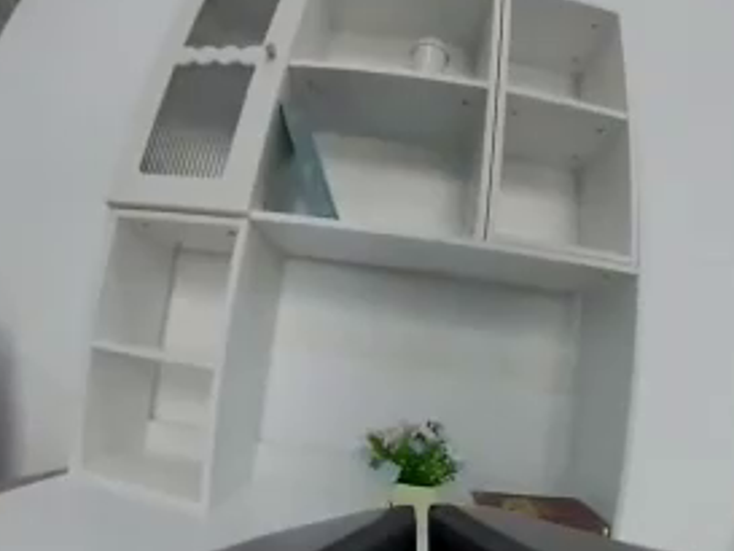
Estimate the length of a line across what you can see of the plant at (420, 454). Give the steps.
Physical size ≈ 14.4 cm
Edge pixels: (369, 454), (455, 454)
Size in the image = 455 − 369 = 86 px
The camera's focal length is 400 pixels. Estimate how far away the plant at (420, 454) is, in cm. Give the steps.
Distance = focal length × physical size ÷ size in the image = 400 × 14.4 ÷ 86 = 67.0 cm
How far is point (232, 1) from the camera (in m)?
0.696
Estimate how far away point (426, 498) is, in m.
0.633
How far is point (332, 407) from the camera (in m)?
0.848
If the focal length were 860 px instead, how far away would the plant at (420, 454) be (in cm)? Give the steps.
Distance = focal length × physical size ÷ size in the image = 860 × 14.4 ÷ 86 = 144.0 cm
